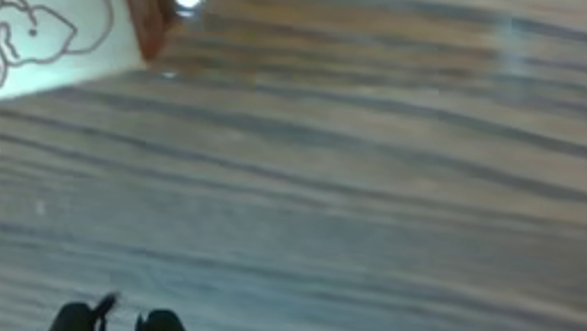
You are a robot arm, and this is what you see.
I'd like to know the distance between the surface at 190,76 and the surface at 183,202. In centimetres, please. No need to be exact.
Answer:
3 cm.
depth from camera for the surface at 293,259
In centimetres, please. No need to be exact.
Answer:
17 cm.
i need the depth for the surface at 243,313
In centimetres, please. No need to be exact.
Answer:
18 cm.
